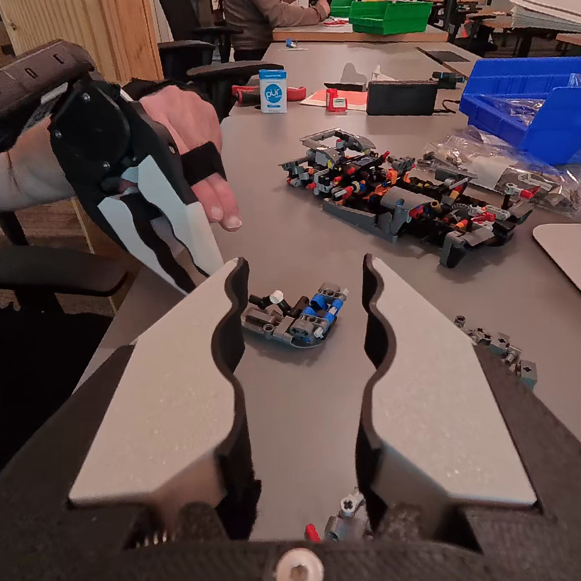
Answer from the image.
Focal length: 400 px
Question: Camera distance of the surface at (555, 20)?
Answer: Estimated at 36.6 cm.

Question: Farther one, the blue bin at (575, 100) or the larger car chassis at (400, 198)?
Answer: I'd go with the blue bin.

Question: I'd like the distance from the camera to the surface at (144, 30).
Answer: Approximately 70.2 cm.

Question: what is distance of the surface at (90, 414) to the camera
Answer: Depth: 7.6 cm.

Question: Could you check which is nearer to the camera, the surface at (555, 255) or the surface at (201, 296)?
Answer: Looks like the surface at (201, 296).

Question: Checking: how far is the surface at (209, 191) from my camera right now?
Answer: The surface at (209, 191) sits about 31.2 cm away.

Question: what depth is the surface at (315, 247) at
Answer: The depth is 39.8 cm.

